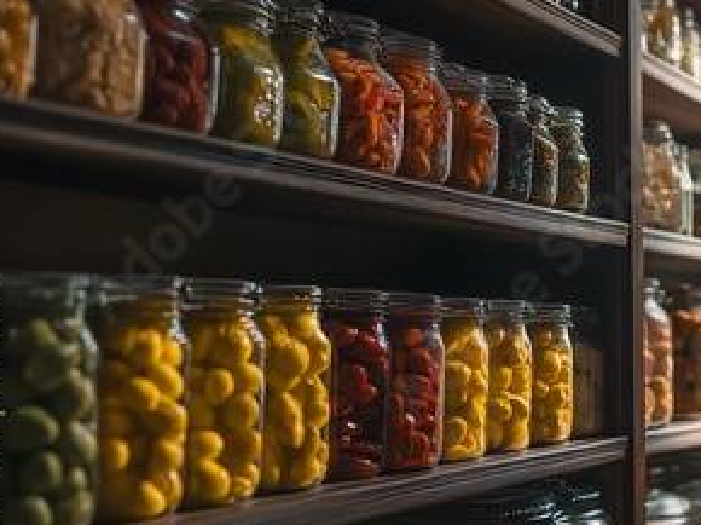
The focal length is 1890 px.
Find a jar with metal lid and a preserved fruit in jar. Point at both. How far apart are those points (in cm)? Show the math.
Jar with metal lid: at (124, 390), depth ≈ 161.0 cm
Preserved fruit in jar: at (223, 393), depth ≈ 168.1 cm
Difference across the image ≈ 7.2 cm
Depth difference = 168.1 − 161.0 = 7.1 cm
Distance = √(difference across the image² + depth difference²) = √(7.2² + 7.1²) = 10.1 cm
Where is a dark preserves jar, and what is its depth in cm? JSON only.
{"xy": [90, 27], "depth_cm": 156.7}
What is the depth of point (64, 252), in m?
1.85
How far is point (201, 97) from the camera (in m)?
1.67
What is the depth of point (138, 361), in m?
1.62
